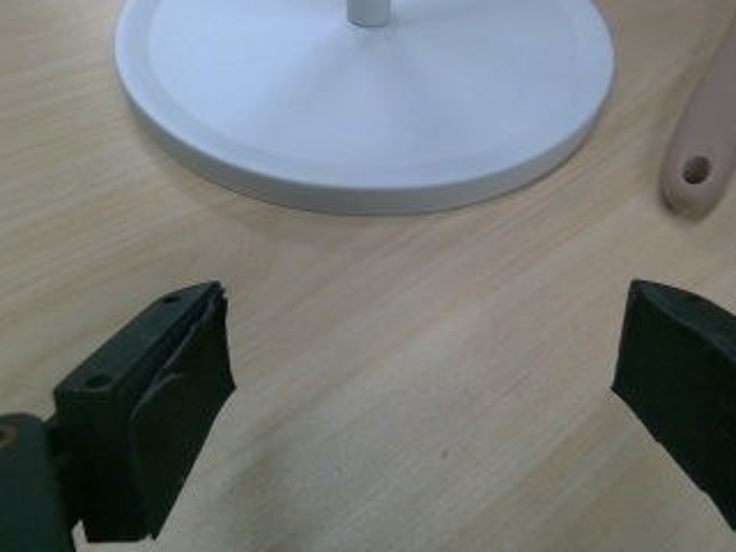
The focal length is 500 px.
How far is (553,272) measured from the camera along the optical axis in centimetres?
15.7

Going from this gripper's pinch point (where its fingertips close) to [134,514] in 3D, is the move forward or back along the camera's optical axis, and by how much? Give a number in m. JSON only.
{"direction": "back", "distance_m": 0.046}

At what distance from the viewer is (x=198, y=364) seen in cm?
8.6

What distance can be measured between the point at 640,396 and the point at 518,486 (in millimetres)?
46

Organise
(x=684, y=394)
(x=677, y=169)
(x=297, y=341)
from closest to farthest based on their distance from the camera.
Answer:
(x=684, y=394)
(x=297, y=341)
(x=677, y=169)

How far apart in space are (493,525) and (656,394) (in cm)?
5.4

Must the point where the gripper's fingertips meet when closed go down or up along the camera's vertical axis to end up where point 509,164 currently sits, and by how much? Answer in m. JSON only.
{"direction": "up", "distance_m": 0.045}

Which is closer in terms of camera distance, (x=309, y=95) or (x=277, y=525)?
(x=277, y=525)

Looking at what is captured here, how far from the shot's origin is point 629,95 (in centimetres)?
20.9

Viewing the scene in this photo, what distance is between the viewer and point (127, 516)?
0.067 metres

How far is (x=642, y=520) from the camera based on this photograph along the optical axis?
11.7cm

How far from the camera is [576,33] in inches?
8.44

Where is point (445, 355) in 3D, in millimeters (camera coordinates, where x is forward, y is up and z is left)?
(140, -22, -22)

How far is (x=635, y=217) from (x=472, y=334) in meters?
0.077

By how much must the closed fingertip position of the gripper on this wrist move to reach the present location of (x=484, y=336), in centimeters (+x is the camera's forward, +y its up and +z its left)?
(3.0, -1.0, -2.2)

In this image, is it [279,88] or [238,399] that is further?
[279,88]

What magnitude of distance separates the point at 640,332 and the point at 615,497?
0.184ft

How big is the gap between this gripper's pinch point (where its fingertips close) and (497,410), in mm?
41

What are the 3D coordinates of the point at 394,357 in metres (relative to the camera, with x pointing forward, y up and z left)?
(0.140, -0.023, -0.007)

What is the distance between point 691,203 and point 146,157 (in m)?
0.191

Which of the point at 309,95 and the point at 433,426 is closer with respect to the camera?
the point at 433,426

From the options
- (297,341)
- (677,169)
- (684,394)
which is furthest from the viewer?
(677,169)

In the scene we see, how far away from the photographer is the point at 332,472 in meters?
0.122

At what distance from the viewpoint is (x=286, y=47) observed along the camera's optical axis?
20.2 cm

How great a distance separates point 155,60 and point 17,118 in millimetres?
57

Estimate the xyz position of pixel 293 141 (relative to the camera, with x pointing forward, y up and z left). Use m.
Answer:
(0.172, 0.046, 0.026)

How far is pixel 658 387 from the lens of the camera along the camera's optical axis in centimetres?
8.3
